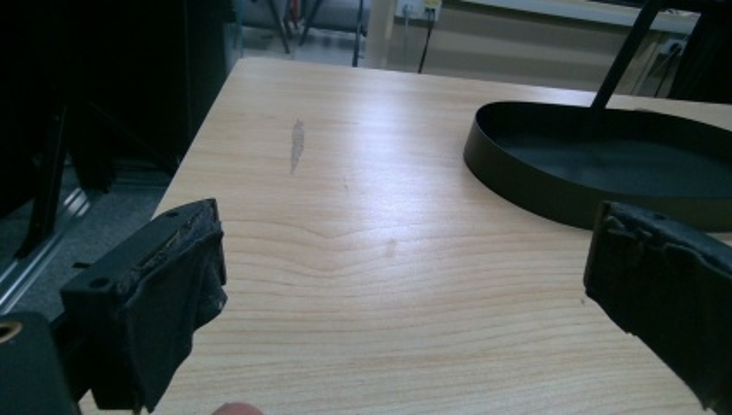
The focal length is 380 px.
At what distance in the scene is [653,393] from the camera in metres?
0.146

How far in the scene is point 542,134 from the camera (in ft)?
1.188

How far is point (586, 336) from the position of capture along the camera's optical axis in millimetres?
165

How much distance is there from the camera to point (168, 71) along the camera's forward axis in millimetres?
1068

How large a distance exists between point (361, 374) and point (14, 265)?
1.177 meters

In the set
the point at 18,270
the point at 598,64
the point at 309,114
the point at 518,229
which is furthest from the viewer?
the point at 598,64

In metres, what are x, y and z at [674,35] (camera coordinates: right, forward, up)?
(1.127, 1.362, 0.630)

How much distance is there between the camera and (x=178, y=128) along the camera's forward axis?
3.812 ft

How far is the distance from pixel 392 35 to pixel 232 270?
1.266 metres

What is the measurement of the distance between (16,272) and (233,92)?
950 mm

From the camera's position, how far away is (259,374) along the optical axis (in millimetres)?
131

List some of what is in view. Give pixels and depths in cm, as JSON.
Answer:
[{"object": "tray", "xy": [518, 185], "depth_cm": 24.7}]

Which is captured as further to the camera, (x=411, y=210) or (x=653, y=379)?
(x=411, y=210)

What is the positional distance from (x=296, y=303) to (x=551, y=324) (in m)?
0.115

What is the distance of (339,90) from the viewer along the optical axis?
41.2 cm

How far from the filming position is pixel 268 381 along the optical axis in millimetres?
130

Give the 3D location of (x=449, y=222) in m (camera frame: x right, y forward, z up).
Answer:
(0.050, 0.226, -0.009)

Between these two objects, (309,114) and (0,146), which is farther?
(0,146)
